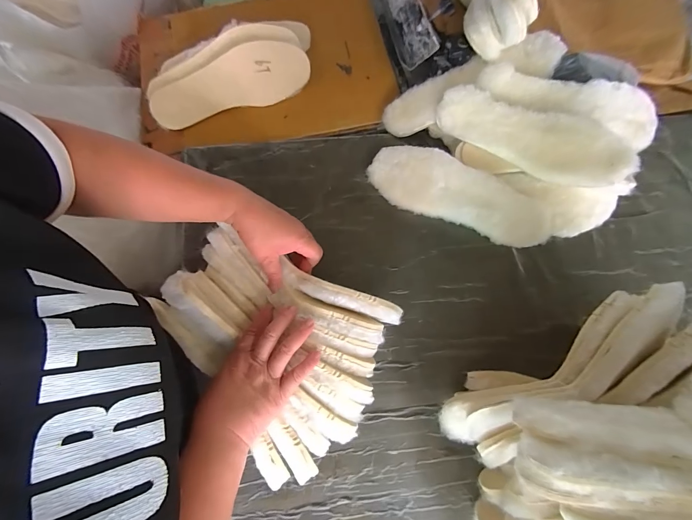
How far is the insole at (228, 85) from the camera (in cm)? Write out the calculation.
Edge pixels: (148, 104), (309, 61)
True size ≈ 29.5 cm
Apparent size = √((309 - 148)² + (104 - 61)²) = 167 px
Focal length ≈ 320 px
Depth = focal length · true size / apparent size = 320 · 29.5 / 167 = 56.5 cm
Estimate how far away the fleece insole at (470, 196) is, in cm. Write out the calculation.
Edge pixels: (370, 163), (552, 229)
True size ≈ 30.5 cm
Apparent size = √((552 - 370)² + (229 - 163)²) = 194 px
Depth = focal length · true size / apparent size = 320 · 30.5 / 194 = 50.3 cm
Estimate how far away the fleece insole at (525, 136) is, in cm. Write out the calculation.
Edge pixels: (436, 113), (637, 169)
True size ≈ 30.7 cm
Apparent size = √((637 - 436)² + (169 - 113)²) = 209 px
Depth = focal length · true size / apparent size = 320 · 30.7 / 209 = 47.0 cm
